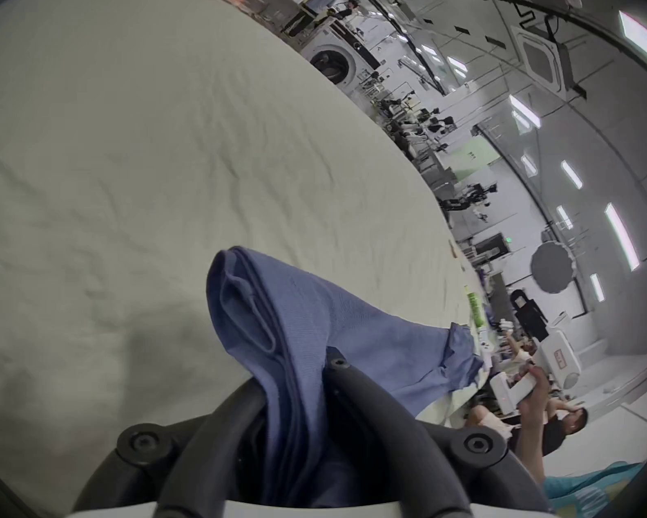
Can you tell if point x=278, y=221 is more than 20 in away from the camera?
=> No
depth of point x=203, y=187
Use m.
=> 0.189 m
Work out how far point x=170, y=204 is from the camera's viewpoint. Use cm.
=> 15.9 cm
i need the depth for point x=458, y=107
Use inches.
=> 207.9 in
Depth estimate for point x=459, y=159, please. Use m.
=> 4.880 m
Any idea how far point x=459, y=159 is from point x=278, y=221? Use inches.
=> 248.1 in
